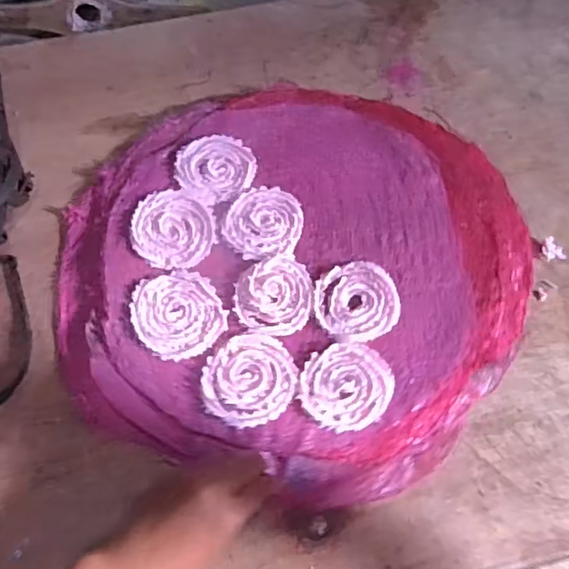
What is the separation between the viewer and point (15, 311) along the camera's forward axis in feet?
1.705

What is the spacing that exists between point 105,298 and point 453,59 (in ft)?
1.546

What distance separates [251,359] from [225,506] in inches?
5.33

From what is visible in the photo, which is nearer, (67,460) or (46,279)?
(67,460)

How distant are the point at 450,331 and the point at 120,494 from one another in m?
0.309

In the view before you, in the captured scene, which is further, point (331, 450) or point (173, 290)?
point (173, 290)

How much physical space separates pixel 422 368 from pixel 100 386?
0.896ft

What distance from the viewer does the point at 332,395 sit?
1.573 feet

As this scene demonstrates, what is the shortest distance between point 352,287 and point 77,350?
24.9cm

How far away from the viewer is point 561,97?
63.1cm

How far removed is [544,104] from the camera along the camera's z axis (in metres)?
0.629

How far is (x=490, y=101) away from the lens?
625 mm

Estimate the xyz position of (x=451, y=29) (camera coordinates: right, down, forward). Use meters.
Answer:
(0.196, -0.299, 0.676)

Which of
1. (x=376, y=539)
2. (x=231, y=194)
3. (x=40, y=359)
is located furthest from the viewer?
(x=231, y=194)

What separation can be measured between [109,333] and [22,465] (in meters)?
0.125

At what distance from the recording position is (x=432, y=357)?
1.640 ft

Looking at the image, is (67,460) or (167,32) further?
(167,32)

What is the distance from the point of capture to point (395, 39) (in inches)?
26.43

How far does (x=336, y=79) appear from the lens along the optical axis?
2.103 ft

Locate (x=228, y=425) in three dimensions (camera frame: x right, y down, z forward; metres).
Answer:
(-0.045, 0.114, 0.466)

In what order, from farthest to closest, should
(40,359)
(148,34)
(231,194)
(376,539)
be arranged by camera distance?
(148,34) → (231,194) → (40,359) → (376,539)

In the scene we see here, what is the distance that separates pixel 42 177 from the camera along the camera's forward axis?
1.898 ft

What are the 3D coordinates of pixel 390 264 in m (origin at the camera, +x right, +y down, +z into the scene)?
(0.099, -0.019, 0.540)
